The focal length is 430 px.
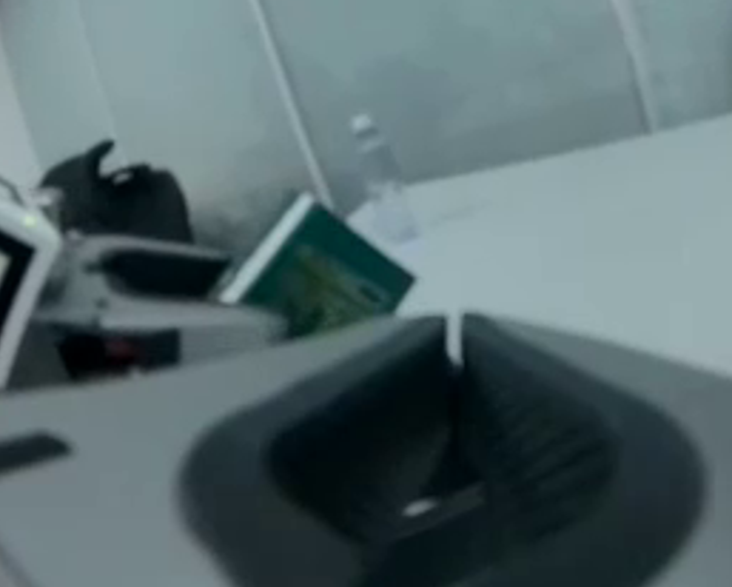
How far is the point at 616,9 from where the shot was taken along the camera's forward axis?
2.480ft

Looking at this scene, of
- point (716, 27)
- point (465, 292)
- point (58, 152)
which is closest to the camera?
point (465, 292)

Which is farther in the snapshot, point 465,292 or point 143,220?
point 143,220

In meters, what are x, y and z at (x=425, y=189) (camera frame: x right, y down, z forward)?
(0.134, -0.231, 0.965)

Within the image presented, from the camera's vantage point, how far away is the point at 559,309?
0.454 meters

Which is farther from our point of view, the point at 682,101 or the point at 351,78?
the point at 351,78

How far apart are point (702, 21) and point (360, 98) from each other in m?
1.006

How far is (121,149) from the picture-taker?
195.9 centimetres

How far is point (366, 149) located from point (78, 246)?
538 millimetres

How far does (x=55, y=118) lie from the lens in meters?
2.159

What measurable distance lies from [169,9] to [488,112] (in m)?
1.305

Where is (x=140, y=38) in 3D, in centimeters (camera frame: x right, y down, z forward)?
(-100.3, -96.0, 152.7)

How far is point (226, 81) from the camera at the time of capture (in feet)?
4.685

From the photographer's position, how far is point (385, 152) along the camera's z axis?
0.705 metres

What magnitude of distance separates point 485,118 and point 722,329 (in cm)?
93.2

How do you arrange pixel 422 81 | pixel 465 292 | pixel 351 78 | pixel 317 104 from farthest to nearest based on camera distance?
pixel 317 104, pixel 351 78, pixel 422 81, pixel 465 292

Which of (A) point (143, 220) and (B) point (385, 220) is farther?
(A) point (143, 220)

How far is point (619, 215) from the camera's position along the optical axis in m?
0.534

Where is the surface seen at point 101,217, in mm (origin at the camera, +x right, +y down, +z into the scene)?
(-478, -101, 747)

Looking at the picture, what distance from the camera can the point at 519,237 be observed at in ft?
2.021

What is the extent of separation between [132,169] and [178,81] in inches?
34.69

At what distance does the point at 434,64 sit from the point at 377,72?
0.612 ft

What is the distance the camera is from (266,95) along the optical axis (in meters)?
1.379
